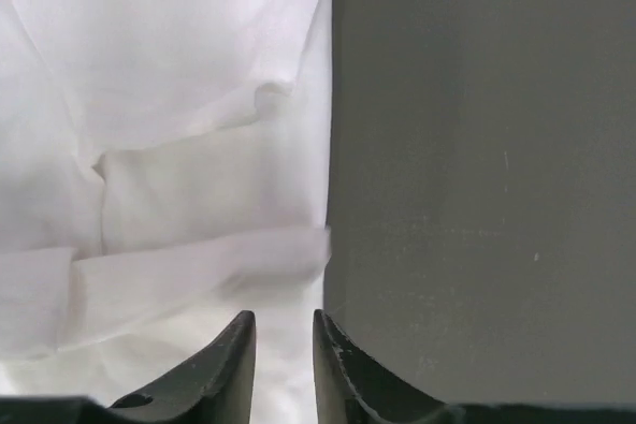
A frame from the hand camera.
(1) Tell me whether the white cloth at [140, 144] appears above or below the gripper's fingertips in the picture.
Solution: Above
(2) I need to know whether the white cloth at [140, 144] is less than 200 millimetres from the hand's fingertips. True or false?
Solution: True
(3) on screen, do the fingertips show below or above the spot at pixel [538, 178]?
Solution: Below
